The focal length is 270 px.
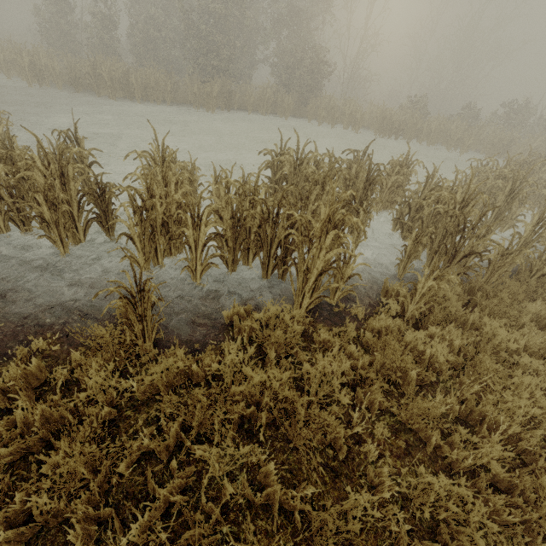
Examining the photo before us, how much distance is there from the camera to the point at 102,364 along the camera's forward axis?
2.91 m

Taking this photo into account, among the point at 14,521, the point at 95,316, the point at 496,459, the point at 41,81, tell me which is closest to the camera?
the point at 14,521

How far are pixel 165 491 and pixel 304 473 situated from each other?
1.27 m

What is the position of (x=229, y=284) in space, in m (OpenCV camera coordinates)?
(-0.75, 0.20, 4.72)

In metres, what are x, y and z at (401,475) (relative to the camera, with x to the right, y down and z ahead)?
(1.27, 2.01, 2.71)

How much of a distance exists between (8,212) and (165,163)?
10.2 feet

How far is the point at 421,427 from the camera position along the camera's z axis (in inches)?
119

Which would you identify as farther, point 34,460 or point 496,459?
point 496,459

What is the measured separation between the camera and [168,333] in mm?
3711

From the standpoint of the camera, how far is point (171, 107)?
1722 centimetres

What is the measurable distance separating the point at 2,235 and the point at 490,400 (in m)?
7.79

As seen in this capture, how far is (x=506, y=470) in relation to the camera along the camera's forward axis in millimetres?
2877

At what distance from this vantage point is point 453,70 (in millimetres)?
31297

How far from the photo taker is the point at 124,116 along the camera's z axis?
1365cm

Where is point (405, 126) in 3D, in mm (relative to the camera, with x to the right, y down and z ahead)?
(8792, -9697, 18094)

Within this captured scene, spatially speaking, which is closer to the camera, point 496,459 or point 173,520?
point 173,520

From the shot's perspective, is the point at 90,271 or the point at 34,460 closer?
the point at 34,460

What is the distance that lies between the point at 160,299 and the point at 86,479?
1703mm

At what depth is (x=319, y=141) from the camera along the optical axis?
15.8m

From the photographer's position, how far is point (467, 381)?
350 cm

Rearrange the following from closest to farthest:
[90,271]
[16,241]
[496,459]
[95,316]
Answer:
[496,459], [95,316], [90,271], [16,241]

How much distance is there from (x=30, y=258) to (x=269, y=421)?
186 inches
